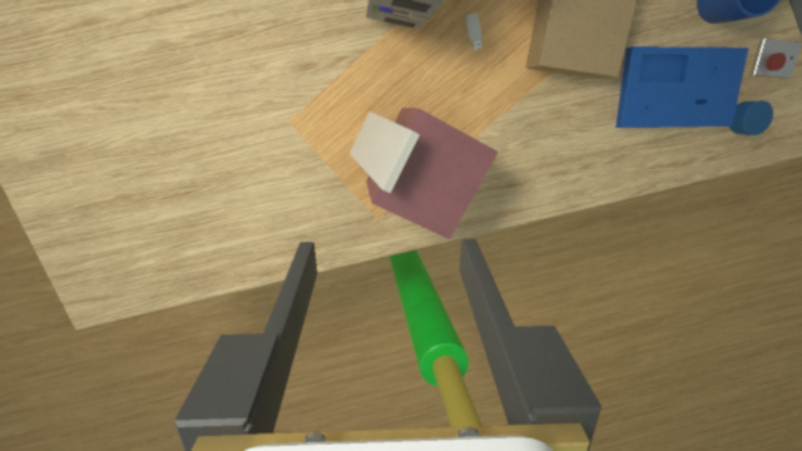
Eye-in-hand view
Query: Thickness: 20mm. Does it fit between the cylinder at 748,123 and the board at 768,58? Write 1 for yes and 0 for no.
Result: 1
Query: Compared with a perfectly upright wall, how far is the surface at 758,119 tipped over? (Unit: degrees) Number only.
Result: 90
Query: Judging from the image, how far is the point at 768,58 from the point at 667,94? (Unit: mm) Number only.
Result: 179
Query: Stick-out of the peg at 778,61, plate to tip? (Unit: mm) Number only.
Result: 8
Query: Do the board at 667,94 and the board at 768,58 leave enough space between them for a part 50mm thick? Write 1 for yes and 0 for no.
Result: 0
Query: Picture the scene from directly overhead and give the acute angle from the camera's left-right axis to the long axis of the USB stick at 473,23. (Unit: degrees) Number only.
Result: 73
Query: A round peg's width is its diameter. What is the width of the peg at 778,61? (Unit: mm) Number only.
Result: 27
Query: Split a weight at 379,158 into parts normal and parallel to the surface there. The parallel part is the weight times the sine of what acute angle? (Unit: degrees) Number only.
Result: 79
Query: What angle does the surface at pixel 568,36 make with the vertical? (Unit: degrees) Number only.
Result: 90
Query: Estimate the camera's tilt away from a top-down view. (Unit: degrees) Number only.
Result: 18
